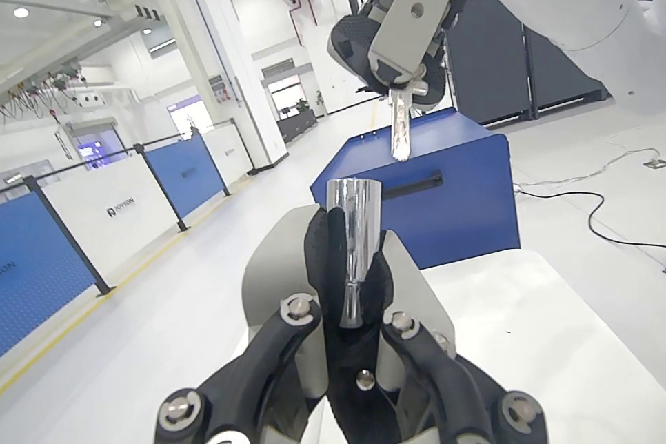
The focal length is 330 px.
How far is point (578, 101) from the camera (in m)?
3.689
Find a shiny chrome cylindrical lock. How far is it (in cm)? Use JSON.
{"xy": [359, 196], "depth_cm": 11.4}
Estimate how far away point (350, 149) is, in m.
1.041
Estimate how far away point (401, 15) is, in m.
0.131
